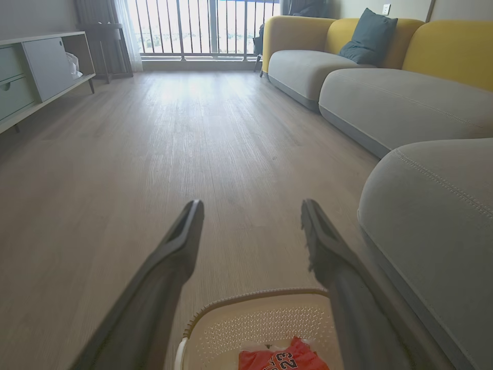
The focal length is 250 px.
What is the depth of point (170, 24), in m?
2.81
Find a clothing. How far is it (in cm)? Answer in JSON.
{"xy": [266, 357], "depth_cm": 45.9}
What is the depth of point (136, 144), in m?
1.27
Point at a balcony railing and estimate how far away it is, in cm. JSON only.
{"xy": [184, 27], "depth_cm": 286.4}
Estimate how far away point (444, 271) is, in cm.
44.8
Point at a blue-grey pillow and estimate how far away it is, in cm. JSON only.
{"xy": [364, 50], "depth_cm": 161.3}
